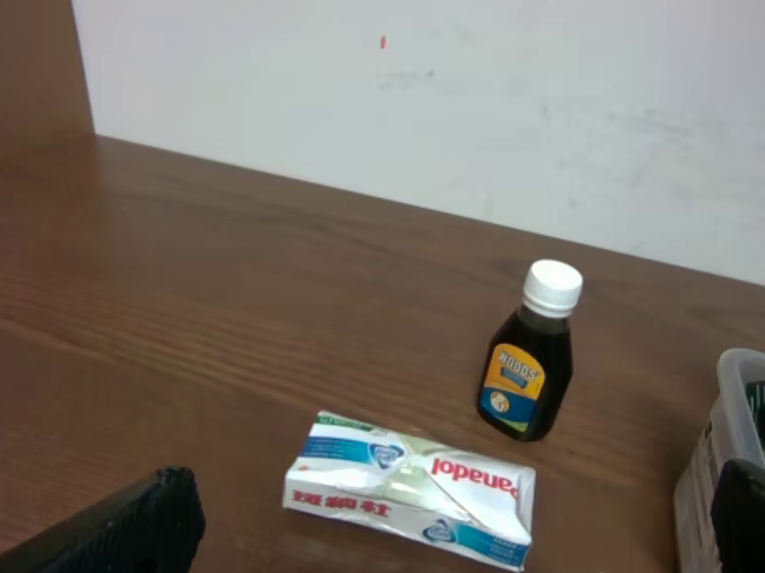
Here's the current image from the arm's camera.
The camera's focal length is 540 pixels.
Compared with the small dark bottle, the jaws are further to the left in the image.
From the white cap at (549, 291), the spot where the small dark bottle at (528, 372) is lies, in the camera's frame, 8 mm left, 47 mm down and 24 mm forward.
